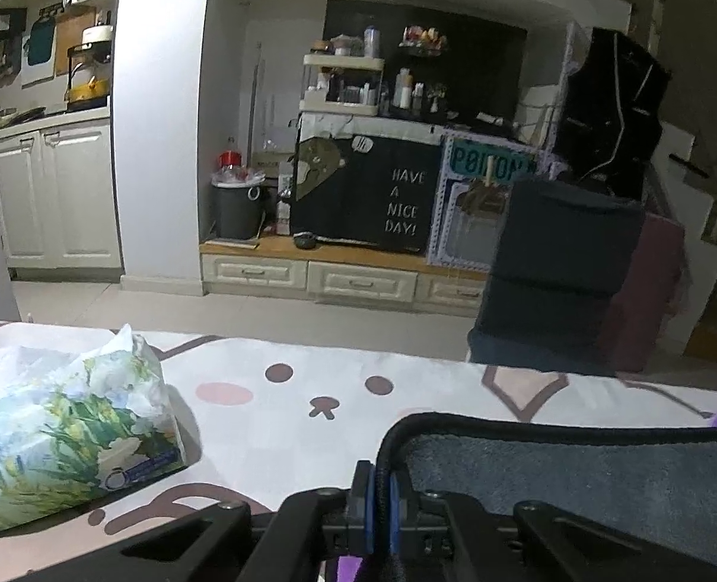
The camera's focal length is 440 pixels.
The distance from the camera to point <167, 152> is 1.77 meters.
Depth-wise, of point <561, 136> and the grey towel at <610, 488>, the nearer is the grey towel at <610, 488>.
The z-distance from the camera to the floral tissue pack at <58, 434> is 0.21 meters.
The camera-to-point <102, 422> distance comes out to 0.23 meters.
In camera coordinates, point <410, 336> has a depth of 1.90 meters.
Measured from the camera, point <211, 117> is 1.83 meters away.
